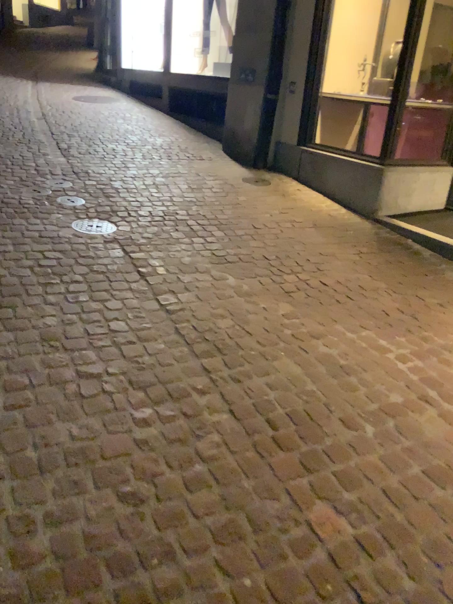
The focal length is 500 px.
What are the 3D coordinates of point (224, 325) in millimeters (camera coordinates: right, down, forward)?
(-7, 153, 2523)

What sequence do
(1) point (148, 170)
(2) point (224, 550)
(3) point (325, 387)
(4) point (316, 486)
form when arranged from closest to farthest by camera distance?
1. (2) point (224, 550)
2. (4) point (316, 486)
3. (3) point (325, 387)
4. (1) point (148, 170)

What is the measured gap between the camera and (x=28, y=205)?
3.58m

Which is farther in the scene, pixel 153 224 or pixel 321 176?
pixel 321 176

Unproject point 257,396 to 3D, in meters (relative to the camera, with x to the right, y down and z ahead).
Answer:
(0.13, 0.42, 2.07)

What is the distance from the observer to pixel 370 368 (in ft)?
7.72

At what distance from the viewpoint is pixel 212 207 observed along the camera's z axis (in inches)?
162

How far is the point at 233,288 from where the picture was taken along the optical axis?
115 inches

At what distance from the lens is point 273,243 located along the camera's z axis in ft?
12.0

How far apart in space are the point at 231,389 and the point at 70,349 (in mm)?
720

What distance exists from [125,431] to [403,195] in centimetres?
349

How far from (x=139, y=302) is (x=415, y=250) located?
2.31 metres

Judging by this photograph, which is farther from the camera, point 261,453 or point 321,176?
point 321,176

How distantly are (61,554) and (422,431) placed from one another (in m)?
1.40

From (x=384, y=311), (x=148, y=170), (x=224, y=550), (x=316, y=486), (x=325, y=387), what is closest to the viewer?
(x=224, y=550)

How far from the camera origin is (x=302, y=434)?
6.25 feet

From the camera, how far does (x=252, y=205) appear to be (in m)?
4.30

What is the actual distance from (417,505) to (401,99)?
344cm

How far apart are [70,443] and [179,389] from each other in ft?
1.63

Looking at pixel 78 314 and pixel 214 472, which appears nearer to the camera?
pixel 214 472

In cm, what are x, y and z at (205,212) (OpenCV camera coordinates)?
(-16, -67, 400)

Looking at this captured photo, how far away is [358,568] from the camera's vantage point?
4.73 ft

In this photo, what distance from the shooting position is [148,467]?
1.67 m
